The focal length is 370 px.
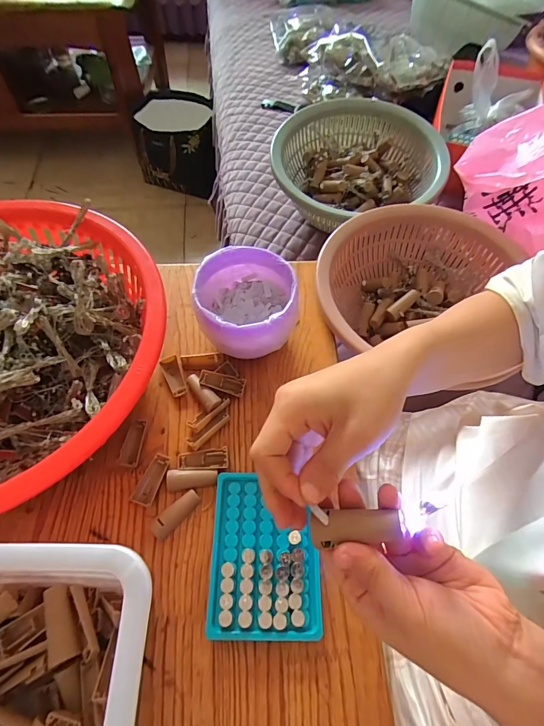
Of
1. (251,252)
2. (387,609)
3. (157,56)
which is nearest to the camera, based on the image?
(387,609)

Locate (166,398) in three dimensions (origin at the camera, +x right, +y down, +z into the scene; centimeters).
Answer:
(-11.9, 4.0, 41.8)

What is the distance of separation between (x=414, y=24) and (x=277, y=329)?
0.94m

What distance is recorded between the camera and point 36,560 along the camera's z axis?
23.9 centimetres

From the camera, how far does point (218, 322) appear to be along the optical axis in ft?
1.20

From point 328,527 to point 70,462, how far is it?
19.3 cm

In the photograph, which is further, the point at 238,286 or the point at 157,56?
the point at 157,56

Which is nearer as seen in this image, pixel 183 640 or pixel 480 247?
pixel 183 640

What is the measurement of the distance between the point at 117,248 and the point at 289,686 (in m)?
0.43

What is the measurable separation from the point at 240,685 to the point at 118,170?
1.59 m

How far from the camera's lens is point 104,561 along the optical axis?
0.24 metres

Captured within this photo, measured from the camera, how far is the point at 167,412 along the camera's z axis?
411mm

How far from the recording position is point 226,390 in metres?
0.41

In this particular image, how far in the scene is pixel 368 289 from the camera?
0.58m

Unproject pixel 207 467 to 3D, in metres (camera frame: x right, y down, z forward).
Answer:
(-0.065, 0.105, 0.374)

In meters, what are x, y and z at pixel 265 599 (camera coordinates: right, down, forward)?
(-0.006, 0.199, 0.314)

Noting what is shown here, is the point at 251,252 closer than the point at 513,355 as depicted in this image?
No

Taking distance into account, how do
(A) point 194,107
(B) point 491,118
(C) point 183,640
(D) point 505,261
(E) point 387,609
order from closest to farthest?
(E) point 387,609 → (C) point 183,640 → (D) point 505,261 → (B) point 491,118 → (A) point 194,107

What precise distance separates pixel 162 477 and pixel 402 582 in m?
0.25

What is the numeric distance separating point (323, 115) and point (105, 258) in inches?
19.60

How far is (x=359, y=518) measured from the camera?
0.674 ft

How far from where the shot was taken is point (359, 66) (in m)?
0.77

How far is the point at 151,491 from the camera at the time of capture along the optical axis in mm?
362
